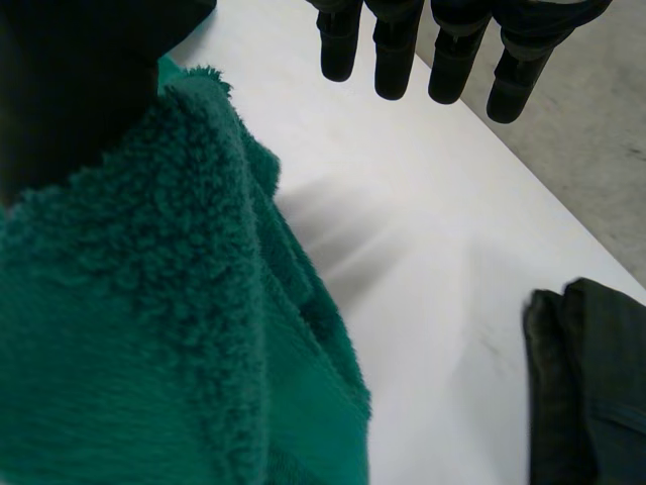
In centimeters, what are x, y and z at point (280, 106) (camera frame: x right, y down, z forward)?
(-3.2, -10.8, 32.4)

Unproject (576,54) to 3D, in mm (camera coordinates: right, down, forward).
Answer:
(335, -241, 513)

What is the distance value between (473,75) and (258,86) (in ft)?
1.332

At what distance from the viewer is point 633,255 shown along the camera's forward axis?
562 mm

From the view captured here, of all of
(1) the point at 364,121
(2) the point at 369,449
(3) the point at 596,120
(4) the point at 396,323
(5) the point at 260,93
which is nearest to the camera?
(2) the point at 369,449

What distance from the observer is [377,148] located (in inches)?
14.69

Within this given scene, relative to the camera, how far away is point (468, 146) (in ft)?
1.686

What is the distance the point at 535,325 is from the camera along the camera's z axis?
332mm

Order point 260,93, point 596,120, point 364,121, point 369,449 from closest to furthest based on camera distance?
point 369,449 → point 260,93 → point 364,121 → point 596,120

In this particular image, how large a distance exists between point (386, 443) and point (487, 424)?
0.276ft

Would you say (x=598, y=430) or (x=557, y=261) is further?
(x=557, y=261)

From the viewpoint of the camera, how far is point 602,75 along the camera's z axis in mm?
506

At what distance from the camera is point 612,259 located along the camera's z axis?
0.570 m

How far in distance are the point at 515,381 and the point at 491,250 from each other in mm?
132

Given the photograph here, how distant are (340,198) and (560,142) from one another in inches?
17.02

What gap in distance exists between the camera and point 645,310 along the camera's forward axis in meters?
0.289

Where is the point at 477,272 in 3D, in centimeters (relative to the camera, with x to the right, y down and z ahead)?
(13.8, 2.9, 34.6)

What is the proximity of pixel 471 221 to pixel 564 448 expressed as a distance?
0.677ft

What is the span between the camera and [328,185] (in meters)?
0.302

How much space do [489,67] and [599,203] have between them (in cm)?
25.2

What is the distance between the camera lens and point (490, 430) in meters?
0.256

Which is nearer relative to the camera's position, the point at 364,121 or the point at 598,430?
the point at 598,430
